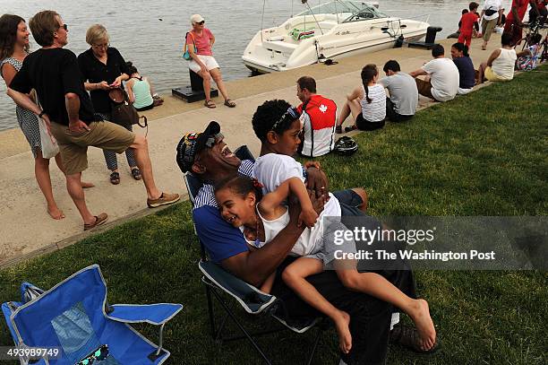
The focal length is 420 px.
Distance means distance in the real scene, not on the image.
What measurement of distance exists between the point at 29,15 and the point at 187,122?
2913 centimetres

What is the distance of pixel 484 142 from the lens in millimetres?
5516

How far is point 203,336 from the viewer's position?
2801 millimetres

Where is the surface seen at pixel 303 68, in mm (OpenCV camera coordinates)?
(774, -2934, 10727)

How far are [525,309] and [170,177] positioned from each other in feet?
12.4

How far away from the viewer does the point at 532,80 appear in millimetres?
8562

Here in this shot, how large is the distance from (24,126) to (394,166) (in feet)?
12.9

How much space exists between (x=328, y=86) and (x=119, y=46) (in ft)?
42.0

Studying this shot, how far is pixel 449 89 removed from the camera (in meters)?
7.19

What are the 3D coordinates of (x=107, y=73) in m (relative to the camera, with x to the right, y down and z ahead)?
(-1.83, -1.21, 4.59)

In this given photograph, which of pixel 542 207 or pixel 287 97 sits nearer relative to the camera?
pixel 542 207

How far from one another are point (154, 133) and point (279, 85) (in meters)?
3.56

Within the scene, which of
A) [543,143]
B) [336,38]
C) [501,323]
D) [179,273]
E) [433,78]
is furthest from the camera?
[336,38]

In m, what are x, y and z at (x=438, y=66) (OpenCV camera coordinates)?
(2.83, -1.99, 7.15)

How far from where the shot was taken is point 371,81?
19.2 feet

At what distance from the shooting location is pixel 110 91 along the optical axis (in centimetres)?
455

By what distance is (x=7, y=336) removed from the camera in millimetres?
2781

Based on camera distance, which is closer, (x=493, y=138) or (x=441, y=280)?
(x=441, y=280)

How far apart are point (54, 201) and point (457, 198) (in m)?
4.07

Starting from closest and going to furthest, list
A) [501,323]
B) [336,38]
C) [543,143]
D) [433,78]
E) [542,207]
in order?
[501,323] → [542,207] → [543,143] → [433,78] → [336,38]

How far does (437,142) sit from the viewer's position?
559cm

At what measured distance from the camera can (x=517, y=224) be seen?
12.3 feet

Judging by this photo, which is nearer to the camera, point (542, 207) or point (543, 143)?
point (542, 207)
